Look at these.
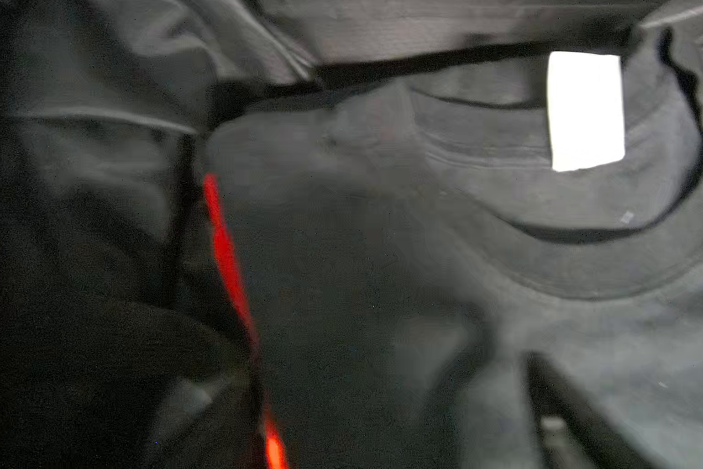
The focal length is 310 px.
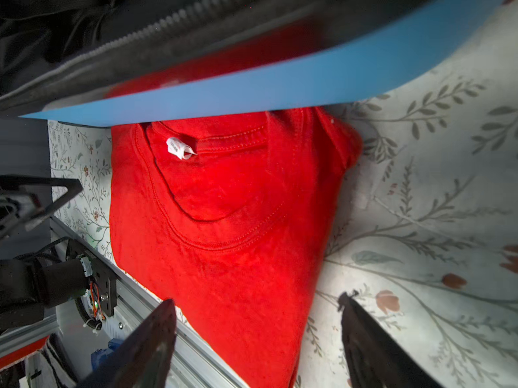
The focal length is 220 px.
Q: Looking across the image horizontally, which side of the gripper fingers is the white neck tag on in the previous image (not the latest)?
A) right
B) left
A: A) right
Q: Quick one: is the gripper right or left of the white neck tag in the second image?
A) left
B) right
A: B) right
